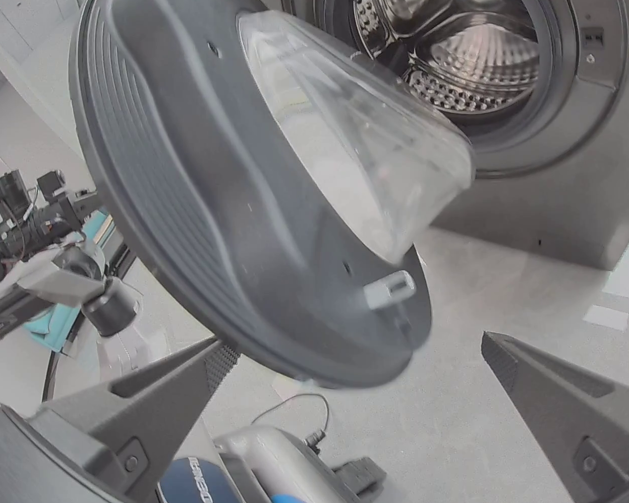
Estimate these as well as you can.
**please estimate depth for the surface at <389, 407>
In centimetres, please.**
Approximately 51.5 centimetres.

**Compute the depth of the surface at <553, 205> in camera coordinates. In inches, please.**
Approximately 11.7 inches.

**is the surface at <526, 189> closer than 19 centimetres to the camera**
No.

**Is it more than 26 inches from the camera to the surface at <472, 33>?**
No.

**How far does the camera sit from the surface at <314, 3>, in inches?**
Approximately 10.0 inches.

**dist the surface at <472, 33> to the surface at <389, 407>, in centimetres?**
Approximately 80.9 centimetres.

